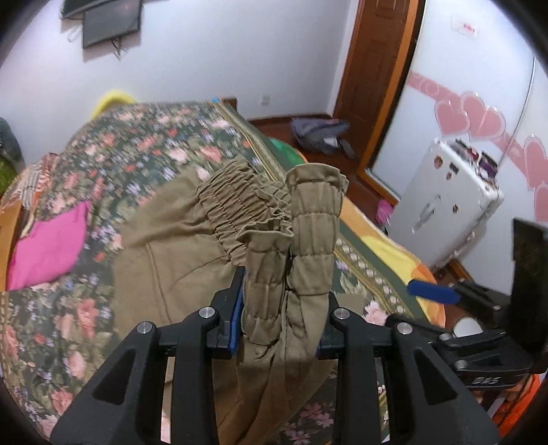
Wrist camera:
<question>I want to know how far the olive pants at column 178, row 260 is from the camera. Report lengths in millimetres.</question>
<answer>211mm from the camera.</answer>
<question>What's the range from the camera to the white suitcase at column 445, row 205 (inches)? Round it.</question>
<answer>24in.</answer>
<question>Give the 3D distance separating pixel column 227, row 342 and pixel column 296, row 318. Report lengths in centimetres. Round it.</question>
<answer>3cm or so.</answer>
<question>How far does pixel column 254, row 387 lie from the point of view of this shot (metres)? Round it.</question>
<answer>Somewhere near 0.08m.</answer>
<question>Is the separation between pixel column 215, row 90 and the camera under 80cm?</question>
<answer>no</answer>
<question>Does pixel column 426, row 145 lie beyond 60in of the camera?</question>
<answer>no</answer>
